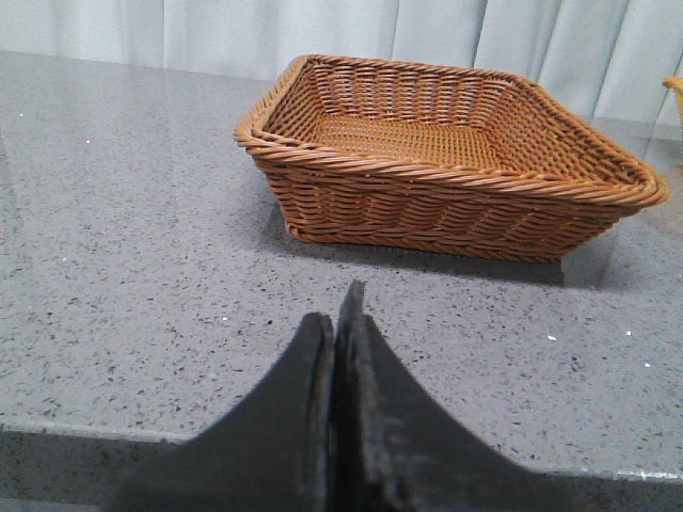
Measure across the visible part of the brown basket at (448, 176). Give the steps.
True span ≈ 23.0 cm
Edges: (236, 141), (661, 178)
Apparent span = √((661 − 236)² + (178 − 141)²) = 427 px
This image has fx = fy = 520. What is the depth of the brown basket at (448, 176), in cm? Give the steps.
Depth = focal length × true span ÷ apparent span = 520 × 23.0 ÷ 427 = 28.0 cm
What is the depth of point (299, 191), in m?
0.285
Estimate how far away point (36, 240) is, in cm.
29.1
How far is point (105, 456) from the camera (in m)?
0.182
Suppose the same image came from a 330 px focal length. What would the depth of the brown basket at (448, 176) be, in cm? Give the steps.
Depth = focal length × true span ÷ apparent span = 330 × 23.0 ÷ 427 = 17.8 cm
